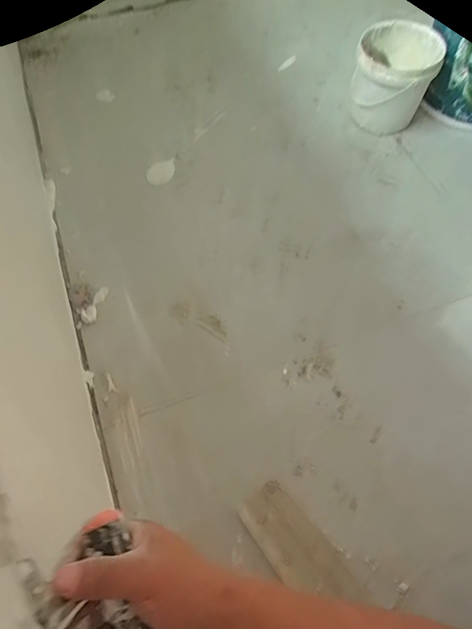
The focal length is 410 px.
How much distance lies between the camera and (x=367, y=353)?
2.202 ft

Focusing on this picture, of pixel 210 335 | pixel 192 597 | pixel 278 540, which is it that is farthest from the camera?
pixel 210 335

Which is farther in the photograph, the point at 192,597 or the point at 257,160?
the point at 257,160

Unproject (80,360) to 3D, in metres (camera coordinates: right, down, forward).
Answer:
(-0.245, 0.073, 0.651)

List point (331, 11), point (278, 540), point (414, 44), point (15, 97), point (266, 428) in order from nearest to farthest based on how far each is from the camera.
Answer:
1. point (278, 540)
2. point (266, 428)
3. point (414, 44)
4. point (15, 97)
5. point (331, 11)

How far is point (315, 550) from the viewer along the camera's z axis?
54.1 cm

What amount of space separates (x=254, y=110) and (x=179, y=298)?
0.528m

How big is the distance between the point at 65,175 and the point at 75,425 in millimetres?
529

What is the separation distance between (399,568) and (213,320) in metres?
0.428

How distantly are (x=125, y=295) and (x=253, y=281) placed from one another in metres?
0.226

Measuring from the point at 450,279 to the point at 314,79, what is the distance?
56.1cm

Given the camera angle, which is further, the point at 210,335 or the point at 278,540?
the point at 210,335

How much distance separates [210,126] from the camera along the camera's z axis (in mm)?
908

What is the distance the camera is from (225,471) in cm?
58.9

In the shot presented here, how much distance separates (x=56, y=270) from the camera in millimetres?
720

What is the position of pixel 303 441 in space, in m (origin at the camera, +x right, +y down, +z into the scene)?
(0.098, 0.184, 0.600)

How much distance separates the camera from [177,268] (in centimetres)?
73.9

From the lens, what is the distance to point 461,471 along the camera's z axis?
63.0 cm

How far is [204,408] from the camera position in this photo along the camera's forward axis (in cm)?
61.4

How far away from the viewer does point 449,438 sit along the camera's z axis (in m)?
0.636

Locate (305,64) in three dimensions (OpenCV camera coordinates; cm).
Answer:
(17.2, -62.0, 102.5)

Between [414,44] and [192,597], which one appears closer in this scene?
[192,597]

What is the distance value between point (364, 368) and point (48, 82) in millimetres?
930
